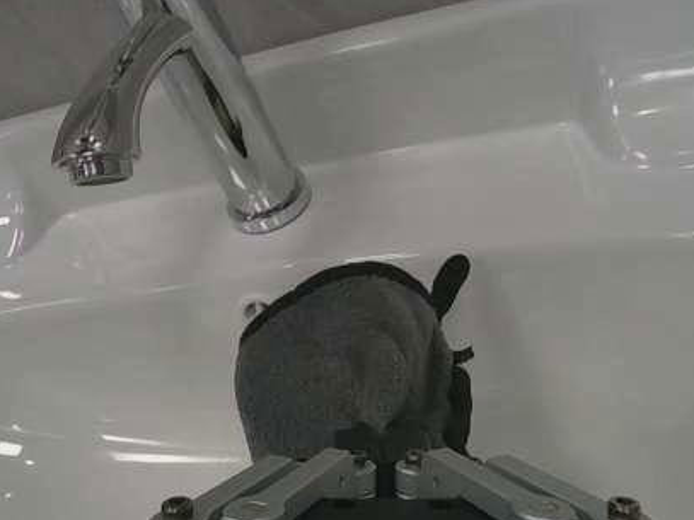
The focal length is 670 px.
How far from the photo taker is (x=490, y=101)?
1.215 ft

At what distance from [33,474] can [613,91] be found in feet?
1.320

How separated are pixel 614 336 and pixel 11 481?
359 mm

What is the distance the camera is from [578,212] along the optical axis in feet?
1.061

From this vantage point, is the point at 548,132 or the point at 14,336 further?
the point at 14,336

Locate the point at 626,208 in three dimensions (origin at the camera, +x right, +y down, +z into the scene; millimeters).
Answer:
(131, -24, 313)

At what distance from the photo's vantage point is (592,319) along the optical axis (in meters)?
0.306

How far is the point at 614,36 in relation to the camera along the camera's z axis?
338mm

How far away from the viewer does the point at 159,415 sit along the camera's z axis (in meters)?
0.409

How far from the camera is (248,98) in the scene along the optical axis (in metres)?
0.351

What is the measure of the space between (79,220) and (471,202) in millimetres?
273

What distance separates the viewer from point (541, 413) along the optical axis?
1.031 feet

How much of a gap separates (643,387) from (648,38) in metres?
0.173

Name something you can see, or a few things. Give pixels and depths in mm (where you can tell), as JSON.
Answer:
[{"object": "chrome tap", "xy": [173, 34], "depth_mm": 308}, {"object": "bunched towel", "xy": [326, 358]}]

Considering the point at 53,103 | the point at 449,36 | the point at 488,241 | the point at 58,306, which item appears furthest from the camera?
the point at 53,103

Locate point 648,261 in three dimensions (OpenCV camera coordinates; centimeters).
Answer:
(13.3, 0.1, 29.4)

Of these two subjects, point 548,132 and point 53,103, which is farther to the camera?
point 53,103

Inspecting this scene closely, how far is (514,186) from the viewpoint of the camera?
1.148 ft
